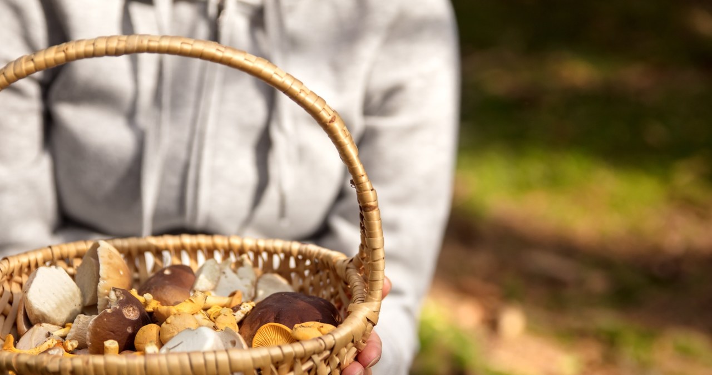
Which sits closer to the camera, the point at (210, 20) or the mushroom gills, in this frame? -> The mushroom gills
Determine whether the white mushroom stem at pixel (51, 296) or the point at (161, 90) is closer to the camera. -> The white mushroom stem at pixel (51, 296)
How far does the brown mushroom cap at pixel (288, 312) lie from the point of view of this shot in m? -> 0.94 metres
